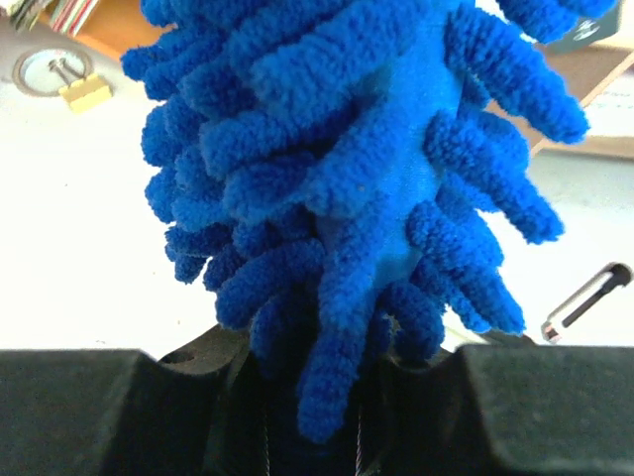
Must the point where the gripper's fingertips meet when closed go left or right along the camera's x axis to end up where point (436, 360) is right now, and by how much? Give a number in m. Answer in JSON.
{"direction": "right", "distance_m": 0.024}

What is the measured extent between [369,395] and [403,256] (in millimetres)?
30

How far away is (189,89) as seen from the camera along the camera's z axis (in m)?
0.070

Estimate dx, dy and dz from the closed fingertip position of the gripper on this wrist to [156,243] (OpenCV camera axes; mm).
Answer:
(-179, -11, 285)

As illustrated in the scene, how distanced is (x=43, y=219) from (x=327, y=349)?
472 mm

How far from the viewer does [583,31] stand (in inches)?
9.96

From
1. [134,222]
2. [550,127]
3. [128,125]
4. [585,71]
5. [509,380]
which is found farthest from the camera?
[128,125]

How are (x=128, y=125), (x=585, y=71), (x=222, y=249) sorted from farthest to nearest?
1. (x=128, y=125)
2. (x=585, y=71)
3. (x=222, y=249)

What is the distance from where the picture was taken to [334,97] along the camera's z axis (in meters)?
0.066

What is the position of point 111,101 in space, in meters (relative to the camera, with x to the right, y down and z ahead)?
(-0.269, -0.178, 0.505)

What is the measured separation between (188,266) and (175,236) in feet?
0.040

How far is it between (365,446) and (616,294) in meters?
0.546

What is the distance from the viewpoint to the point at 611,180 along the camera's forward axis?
0.574 metres

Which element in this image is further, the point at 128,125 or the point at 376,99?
the point at 128,125

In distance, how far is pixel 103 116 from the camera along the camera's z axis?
0.494 meters

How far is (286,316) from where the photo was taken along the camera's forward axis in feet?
0.261

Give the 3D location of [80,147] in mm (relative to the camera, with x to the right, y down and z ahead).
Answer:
(-289, -110, 472)

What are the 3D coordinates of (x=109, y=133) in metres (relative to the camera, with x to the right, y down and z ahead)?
(-0.261, -0.131, 0.485)

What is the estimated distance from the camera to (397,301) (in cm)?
7.8

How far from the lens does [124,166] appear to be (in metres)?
0.469

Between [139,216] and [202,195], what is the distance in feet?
1.336

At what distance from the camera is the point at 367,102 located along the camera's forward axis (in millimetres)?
67

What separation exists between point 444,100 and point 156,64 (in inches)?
2.42

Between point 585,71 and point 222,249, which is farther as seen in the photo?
point 585,71

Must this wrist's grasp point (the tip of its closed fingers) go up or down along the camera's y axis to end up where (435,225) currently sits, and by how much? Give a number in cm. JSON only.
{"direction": "up", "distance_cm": 2.0}

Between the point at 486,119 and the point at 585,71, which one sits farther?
the point at 585,71

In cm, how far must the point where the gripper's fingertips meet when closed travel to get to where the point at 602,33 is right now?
26.7
